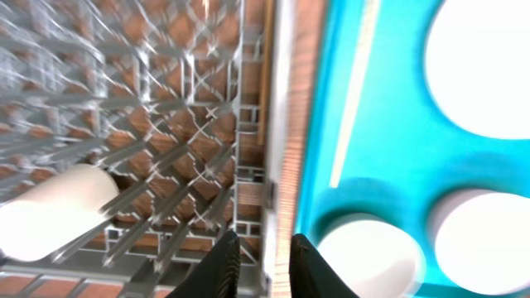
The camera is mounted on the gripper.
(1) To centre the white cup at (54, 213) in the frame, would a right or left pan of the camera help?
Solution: left
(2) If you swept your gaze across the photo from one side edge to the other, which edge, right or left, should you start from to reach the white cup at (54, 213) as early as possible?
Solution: left
